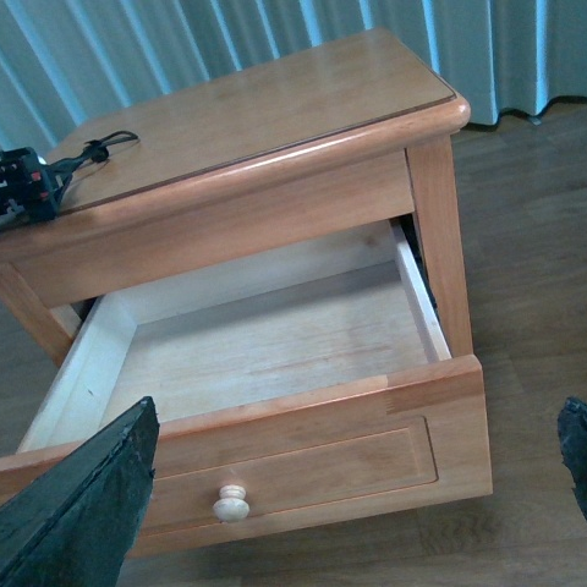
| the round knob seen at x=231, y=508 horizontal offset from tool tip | 2.4 inches left |
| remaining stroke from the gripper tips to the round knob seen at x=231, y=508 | 5.5 inches |
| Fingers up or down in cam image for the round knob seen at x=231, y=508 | down |
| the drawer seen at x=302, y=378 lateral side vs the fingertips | left |
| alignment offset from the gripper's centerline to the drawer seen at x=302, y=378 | 0.6 inches left, 9.0 inches down |
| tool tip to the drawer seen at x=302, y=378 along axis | 11.4 inches |
